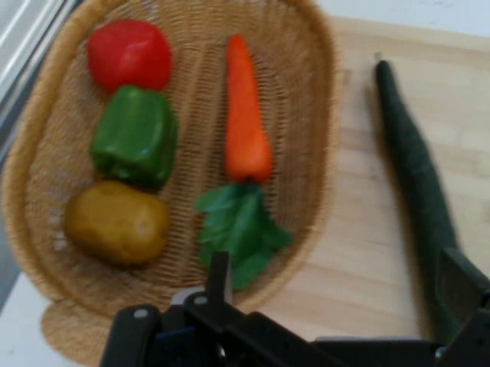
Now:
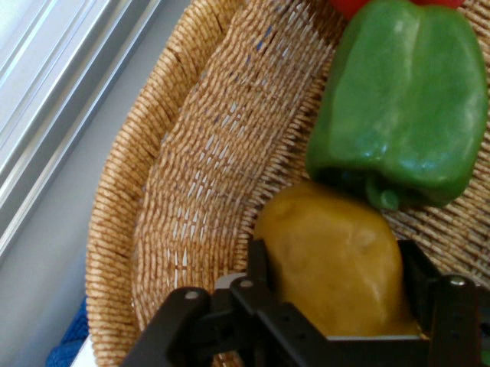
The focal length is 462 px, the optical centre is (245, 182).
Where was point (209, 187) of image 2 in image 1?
[63, 193]
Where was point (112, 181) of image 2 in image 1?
[4, 186]
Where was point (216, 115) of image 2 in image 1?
[61, 152]
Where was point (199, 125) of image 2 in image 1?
[52, 158]
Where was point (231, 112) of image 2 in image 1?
[70, 150]
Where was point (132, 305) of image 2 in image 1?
[22, 250]
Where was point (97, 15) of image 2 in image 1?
out of view
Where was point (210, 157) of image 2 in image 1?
[61, 175]
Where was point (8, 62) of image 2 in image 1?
out of view
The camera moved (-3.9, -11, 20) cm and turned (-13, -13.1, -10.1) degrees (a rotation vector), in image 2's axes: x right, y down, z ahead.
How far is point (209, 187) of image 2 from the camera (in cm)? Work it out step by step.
Match in image 1: (63, 193)
Lens distortion: small
Corrected for the turn = (63, 193) rotated by (13, 13.1, 10.1) degrees = (183, 67)
Parallax in y = 67 - 187 = -120 px
Pixels from centre = 67 - 182 = -115 px
Depth = (focal length × move down - pixels from centre × move ahead) / parallax = (462 × (-11) - (-115) × 20) / (-120) = (-5082 - (-2300)) / (-120) = -2782 / (-120) = 23.2 cm
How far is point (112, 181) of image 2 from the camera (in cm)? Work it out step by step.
Match in image 1: (4, 186)
Lens distortion: small
Corrected for the turn = (4, 186) rotated by (13, 13.1, 10.1) degrees = (132, 52)
Parallax in y = 52 - 181 = -129 px
Pixels from centre = 52 - 182 = -130 px
Depth = (focal length × move down - pixels from centre × move ahead) / parallax = (462 × (-11) - (-130) × 20) / (-129) = (-5082 - (-2600)) / (-129) = -2482 / (-129) = 19.2 cm
